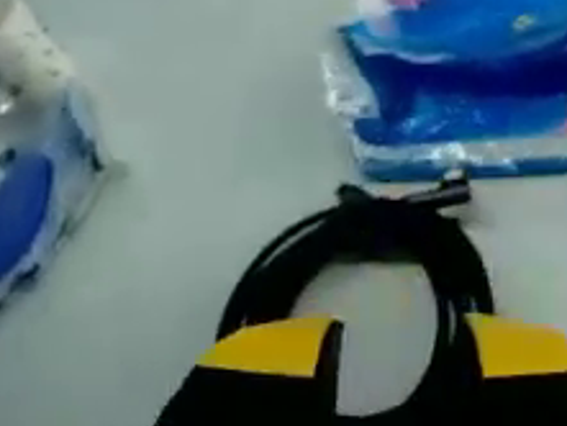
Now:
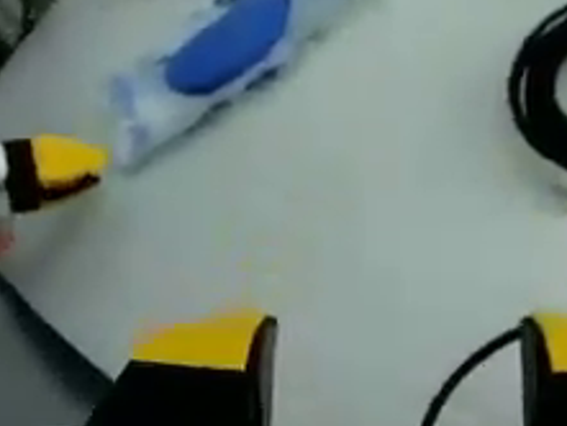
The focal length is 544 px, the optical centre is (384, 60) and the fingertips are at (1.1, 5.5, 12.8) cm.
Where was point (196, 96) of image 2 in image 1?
out of view
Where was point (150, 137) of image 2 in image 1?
out of view
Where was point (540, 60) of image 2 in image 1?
[261, 303]
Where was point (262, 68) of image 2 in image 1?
[23, 266]
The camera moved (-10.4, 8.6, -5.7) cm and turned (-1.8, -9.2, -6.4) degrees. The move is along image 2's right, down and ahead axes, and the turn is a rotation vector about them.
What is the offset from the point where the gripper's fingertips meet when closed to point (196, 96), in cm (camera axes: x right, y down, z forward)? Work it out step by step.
Same point in image 1: out of view, so can't triangulate
Estimated depth ≈ 35.6 cm
Right of the camera ≈ -12.9 cm
Down from the camera ≈ 2.4 cm
Offset = (right, down, depth) - fingertips = (-12.9, 2.4, 35.6) - (1.1, 5.5, 12.8) = (-14.0, -3.1, 22.8) cm
Would closing now pinch that exact spot? no
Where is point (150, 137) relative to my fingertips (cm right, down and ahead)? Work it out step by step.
Same point in image 1: out of view, so can't triangulate
Estimated depth ≈ 33.8 cm
Right of the camera ≈ -15.7 cm
Down from the camera ≈ 5.1 cm
Offset = (right, down, depth) - fingertips = (-15.7, 5.1, 33.8) - (1.1, 5.5, 12.8) = (-16.8, -0.4, 21.0) cm
Would closing now pinch that exact spot? no
